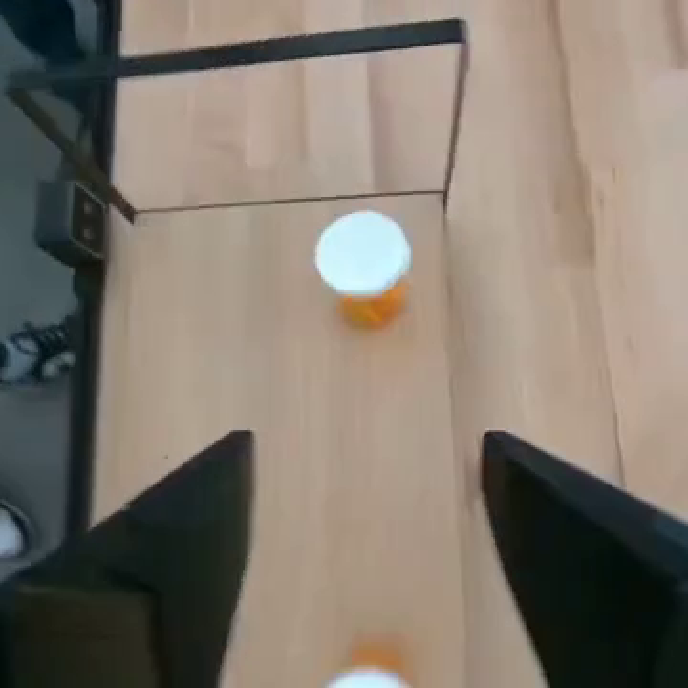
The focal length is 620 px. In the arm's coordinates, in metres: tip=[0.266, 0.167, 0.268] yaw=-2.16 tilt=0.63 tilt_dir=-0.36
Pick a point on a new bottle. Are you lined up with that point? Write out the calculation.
New bottle: pixel (362, 266)
Spot straight below the gripper: (408, 492)
Offset right in the picture: about -0.017 m
Offset up in the picture: about 0.104 m
Picture right, in the arm's axes = (cos(yaw), sin(yaw)) = (cos(-2.16), sin(-2.16)) = (-0.556, -0.831)
Picture up, in the arm's axes = (-sin(yaw), cos(yaw)) = (0.831, -0.556)
Move = offset right * picture right + offset up * picture up = -0.017 * (-0.556, -0.831) + 0.104 * (0.831, -0.556) = (0.096, -0.044) m
Goal = tip + move = (0.266, 0.167) + (0.096, -0.044) = (0.362, 0.123) m
Length of the move = sqrt(0.096^2 + (-0.044)^2) = 0.106 m
Lined up (within 0.02 m)? 0.106 >= 0.02, so no
